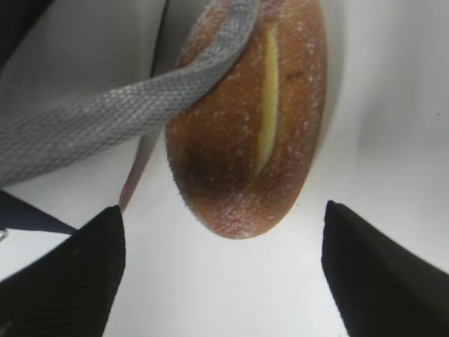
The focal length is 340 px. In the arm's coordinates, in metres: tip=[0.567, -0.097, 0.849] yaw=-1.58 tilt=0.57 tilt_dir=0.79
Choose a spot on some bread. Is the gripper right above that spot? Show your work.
Bread: pixel (240, 147)
Spot straight below the gripper: (242, 216)
Gap right in the image ≈ 0.003 m
Gap up in the image ≈ 0.028 m
Image right, in the arm's axes = (cos(yaw), sin(yaw)) = (cos(-1.58), sin(-1.58)) = (-0.009, -1.000)
Image up, in the arm's axes = (-sin(yaw), cos(yaw)) = (1.000, -0.009)
Move = gap right × image right + gap up × image up = 0.003 × (-0.009, -1.000) + 0.028 × (1.000, -0.009) = (0.028, -0.003) m
Goal = tip + move = (0.567, -0.097) + (0.028, -0.003) = (0.595, -0.100) m
Distance to move = √(0.028² + (-0.003)²) = 0.028 m
Lined up (within 0.02 m)? 0.028 ≥ 0.02, so no
